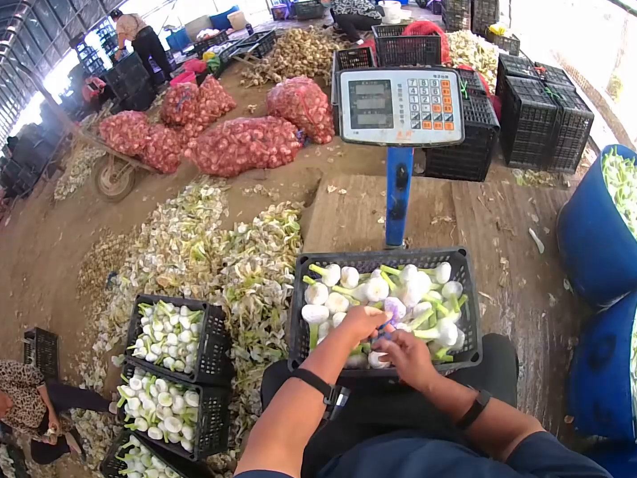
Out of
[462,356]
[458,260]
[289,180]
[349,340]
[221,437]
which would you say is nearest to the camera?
[349,340]

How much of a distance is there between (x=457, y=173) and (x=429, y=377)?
1.014m

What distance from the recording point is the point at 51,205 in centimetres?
216.2

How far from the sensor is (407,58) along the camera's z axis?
62.12 inches

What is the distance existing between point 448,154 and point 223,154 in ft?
3.803

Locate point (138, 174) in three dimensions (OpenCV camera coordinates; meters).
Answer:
(-1.482, -0.518, 1.875)

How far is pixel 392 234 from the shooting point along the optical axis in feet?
2.732

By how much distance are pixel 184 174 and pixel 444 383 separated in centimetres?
189.0

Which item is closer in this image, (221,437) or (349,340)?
(349,340)

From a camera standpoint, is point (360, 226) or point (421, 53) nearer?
point (360, 226)

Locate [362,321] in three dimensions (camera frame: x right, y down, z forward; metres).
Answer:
(0.085, 0.159, 0.508)

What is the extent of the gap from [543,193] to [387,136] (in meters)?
1.189

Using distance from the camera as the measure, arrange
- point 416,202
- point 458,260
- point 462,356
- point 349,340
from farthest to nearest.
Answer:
point 416,202 → point 458,260 → point 462,356 → point 349,340

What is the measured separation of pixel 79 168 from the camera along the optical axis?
2282 millimetres

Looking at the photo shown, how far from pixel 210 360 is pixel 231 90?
2396mm

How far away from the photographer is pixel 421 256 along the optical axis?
679 mm

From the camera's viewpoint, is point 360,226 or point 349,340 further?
point 360,226

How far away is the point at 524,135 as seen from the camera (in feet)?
3.689

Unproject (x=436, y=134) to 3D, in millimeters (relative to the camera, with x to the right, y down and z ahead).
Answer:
(224, -195, 460)

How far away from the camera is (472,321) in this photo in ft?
1.884

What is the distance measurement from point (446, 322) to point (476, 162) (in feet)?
2.677

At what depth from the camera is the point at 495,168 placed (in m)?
1.368

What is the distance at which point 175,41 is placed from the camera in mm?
3538
